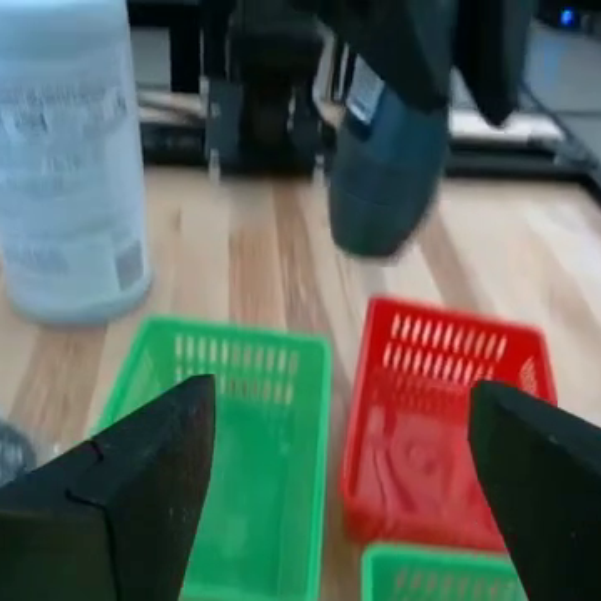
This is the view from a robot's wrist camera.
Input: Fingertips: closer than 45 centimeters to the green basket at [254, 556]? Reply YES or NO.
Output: YES.
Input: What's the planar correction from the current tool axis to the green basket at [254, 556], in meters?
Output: Left: 0.030 meters / down: 0.167 meters.
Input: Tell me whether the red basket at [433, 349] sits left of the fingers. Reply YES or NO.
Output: NO.
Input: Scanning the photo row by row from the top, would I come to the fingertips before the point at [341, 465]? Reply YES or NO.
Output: YES.
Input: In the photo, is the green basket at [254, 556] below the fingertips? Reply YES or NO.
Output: YES.
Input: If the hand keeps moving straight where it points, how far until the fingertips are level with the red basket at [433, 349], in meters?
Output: 0.237 meters.
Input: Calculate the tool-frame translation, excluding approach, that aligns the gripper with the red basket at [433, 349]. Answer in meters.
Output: Right: 0.086 meters / down: 0.103 meters.
